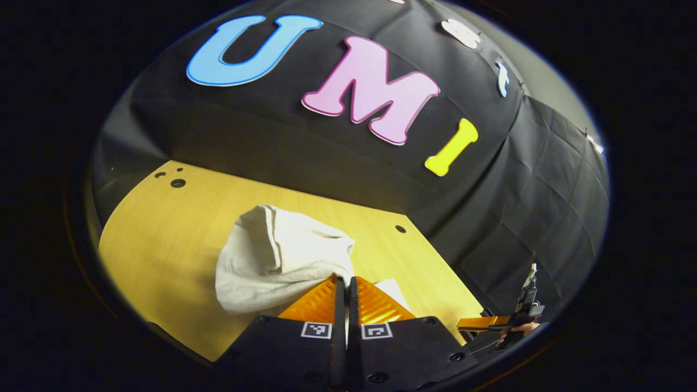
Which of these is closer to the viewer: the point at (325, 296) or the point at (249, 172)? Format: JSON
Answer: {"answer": "point at (325, 296)"}
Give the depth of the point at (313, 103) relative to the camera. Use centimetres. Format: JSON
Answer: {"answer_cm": 37.2}
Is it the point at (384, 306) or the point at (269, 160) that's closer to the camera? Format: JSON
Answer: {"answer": "point at (384, 306)"}
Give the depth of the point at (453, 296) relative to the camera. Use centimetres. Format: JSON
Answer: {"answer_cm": 44.4}
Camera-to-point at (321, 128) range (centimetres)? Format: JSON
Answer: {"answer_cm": 42.9}
